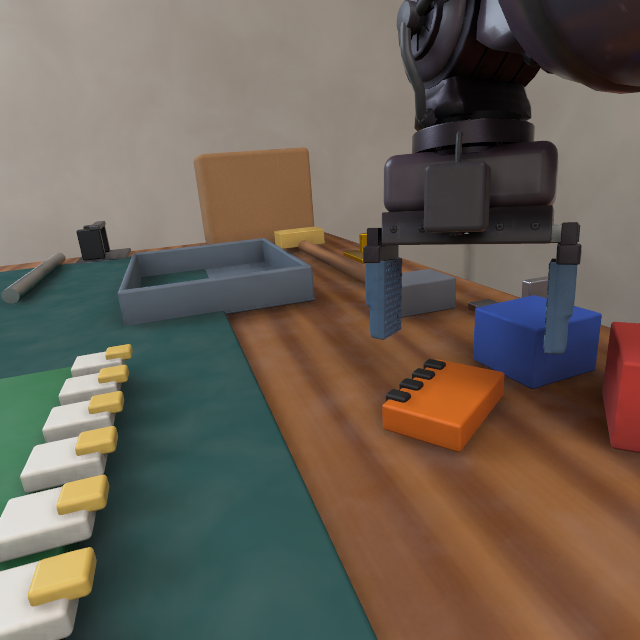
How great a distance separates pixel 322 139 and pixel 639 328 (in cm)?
196.7

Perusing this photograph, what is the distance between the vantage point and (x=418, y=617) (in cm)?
17.0

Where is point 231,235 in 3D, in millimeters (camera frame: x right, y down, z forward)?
(-186, -178, 981)

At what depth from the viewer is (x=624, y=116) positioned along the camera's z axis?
1.53 meters

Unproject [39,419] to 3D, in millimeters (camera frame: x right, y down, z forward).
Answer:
(-174, 62, 290)

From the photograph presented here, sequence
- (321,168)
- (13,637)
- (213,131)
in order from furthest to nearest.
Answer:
(321,168)
(213,131)
(13,637)

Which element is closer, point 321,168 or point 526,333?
point 526,333

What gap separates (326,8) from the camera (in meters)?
1.92

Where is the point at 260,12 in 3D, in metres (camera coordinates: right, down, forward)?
(-0.236, -1.222, 1.854)

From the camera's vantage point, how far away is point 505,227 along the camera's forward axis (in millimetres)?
257

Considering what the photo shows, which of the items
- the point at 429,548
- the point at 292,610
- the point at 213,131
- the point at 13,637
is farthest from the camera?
the point at 213,131

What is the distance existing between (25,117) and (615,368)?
81.26 inches

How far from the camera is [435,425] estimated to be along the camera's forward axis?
26.5cm

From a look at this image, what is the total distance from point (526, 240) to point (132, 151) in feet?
6.29

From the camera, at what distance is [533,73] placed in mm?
264

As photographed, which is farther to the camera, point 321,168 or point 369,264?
point 321,168

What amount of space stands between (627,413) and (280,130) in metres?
1.98

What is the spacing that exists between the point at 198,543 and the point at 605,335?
0.38m

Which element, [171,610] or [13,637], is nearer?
[13,637]

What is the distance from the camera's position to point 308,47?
194.4 centimetres

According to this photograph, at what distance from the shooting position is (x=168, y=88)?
1829 mm

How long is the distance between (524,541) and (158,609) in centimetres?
15.0

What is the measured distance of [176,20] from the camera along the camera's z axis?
177.5 cm
